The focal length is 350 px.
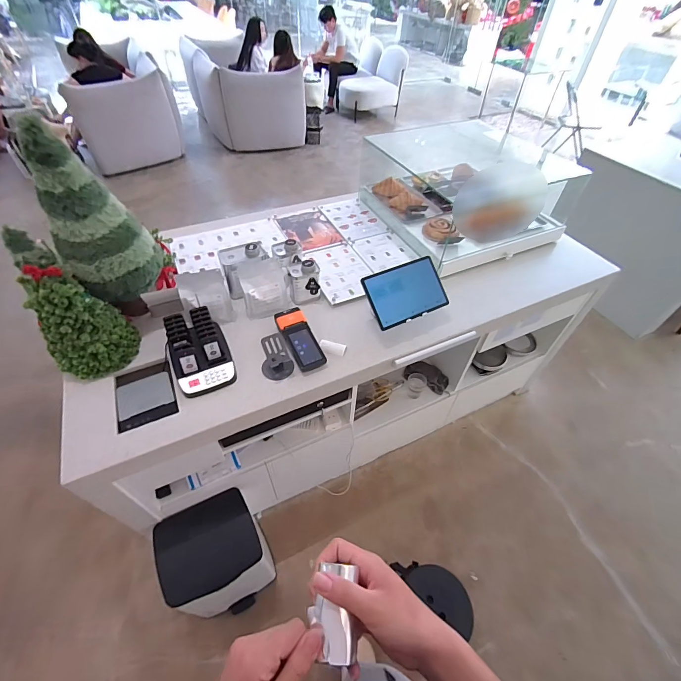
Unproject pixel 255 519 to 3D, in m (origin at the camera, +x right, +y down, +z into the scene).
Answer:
(-0.324, 0.682, 1.336)

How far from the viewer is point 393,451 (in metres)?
1.546

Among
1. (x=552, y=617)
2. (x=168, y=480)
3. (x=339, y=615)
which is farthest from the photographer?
(x=552, y=617)

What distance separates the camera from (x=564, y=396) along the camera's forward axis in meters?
1.619

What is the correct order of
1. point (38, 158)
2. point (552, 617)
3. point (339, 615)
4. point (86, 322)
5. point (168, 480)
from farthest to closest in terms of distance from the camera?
point (552, 617)
point (168, 480)
point (86, 322)
point (38, 158)
point (339, 615)

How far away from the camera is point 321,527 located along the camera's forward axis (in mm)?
1363

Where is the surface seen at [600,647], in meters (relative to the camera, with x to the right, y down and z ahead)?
(0.780, 0.921, 1.052)

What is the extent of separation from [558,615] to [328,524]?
0.801 metres

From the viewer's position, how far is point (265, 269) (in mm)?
1006

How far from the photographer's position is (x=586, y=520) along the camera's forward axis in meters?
1.304

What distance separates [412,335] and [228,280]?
58.0 cm

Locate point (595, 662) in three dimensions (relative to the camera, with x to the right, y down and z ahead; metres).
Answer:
(0.747, 0.943, 1.026)

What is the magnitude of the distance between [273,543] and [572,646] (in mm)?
1007

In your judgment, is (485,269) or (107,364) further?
(485,269)

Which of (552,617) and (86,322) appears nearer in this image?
(86,322)

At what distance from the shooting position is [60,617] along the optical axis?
3.723 feet

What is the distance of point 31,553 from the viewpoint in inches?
49.20

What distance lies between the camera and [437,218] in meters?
1.304

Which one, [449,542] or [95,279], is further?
[449,542]

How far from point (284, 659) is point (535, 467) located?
140.5 cm

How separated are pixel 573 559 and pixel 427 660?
1.255 meters

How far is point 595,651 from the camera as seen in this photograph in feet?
3.436

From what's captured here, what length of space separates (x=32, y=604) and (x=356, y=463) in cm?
116.7
